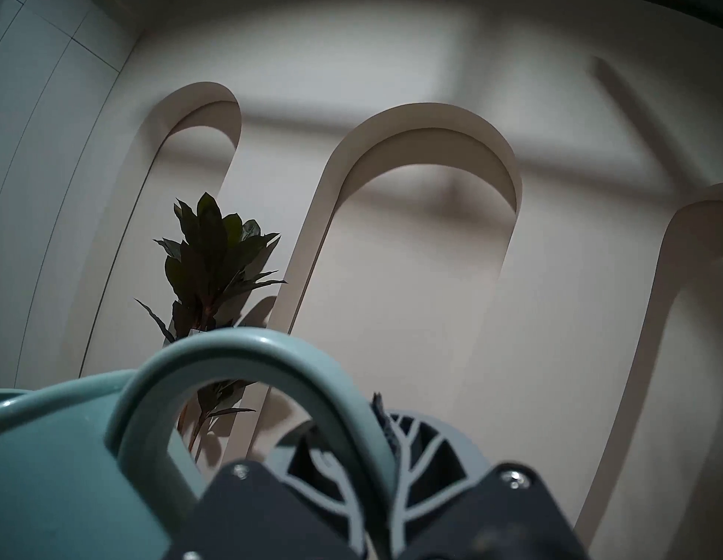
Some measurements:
Q: How much farther from the camera is the spot at pixel column 243, row 214 than the spot at pixel column 536, row 101?
A: ~0.9 ft
Q: How much farther from the camera is the spot at pixel column 64, row 128 than the spot at pixel column 405, row 137?
A: ~0.9 ft
Q: Under 2 ft from the camera, the spot at pixel column 600, row 39? Write 1 for yes and 0 for no.
A: 0
Q: Camera-to-spot at pixel column 379, row 245 range?
A: ~5.3 ft
Q: How far would I have to move to get from the spot at pixel column 658, row 307 to the spot at pixel column 536, row 101 in a straight line?
A: ~3.0 ft
Q: Distance from camera to the spot at pixel column 658, row 307: does it exceed 2 ft? Write 1 for yes and 0 for no.
A: 1
